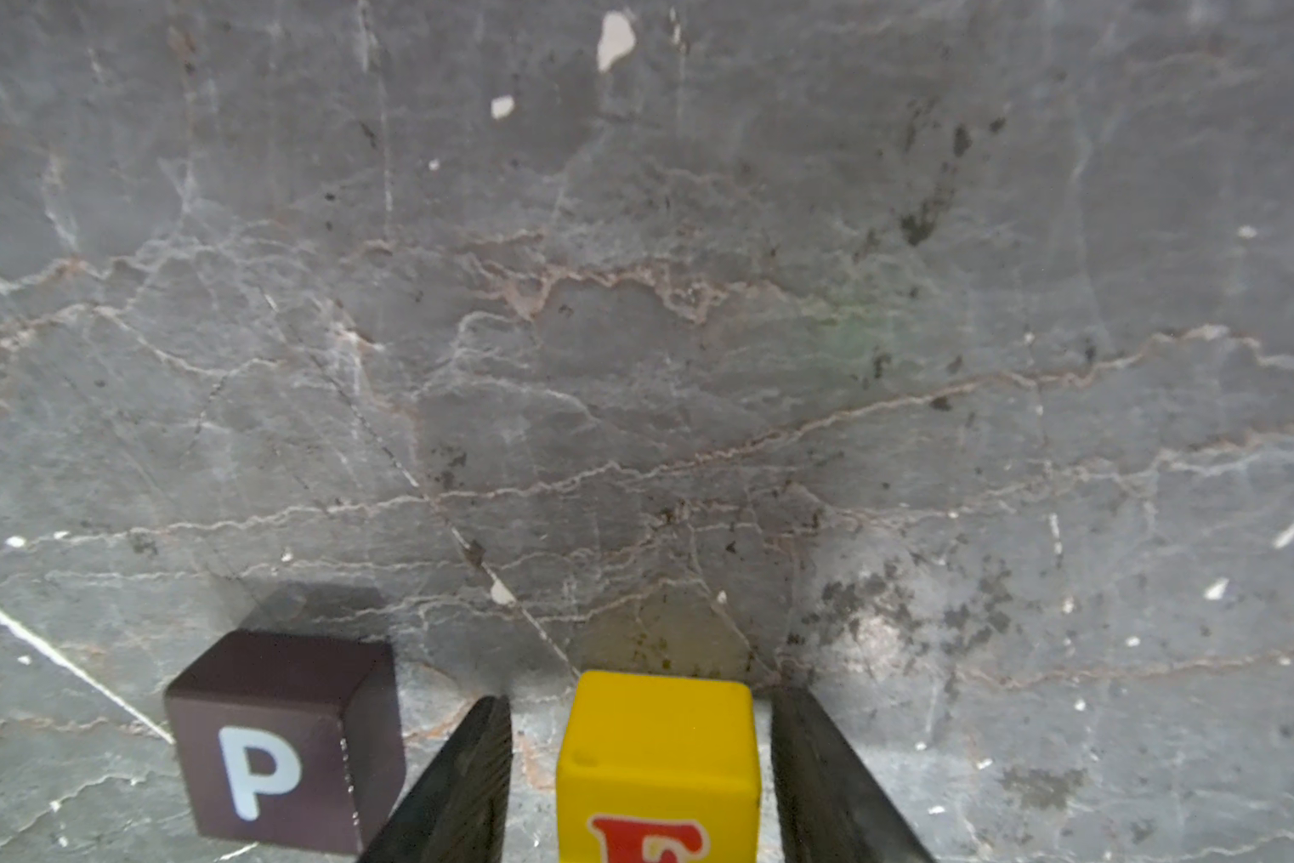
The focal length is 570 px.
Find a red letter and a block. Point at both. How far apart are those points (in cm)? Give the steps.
Red letter: pixel (644, 847), depth: about 8.2 cm
Block: pixel (661, 758), depth: about 8.1 cm
Offset in the image plane: about 1.2 cm
Depth offset = 8.2 - 8.1 = 0.1 cm
Straight-line distance = sqrt(offset in the image plane^2 + depth offset^2) = sqrt(1.2^2 + 0.1^2) = 1.2 cm
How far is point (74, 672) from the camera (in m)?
0.109
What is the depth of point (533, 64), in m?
0.072
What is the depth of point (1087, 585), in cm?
8.5
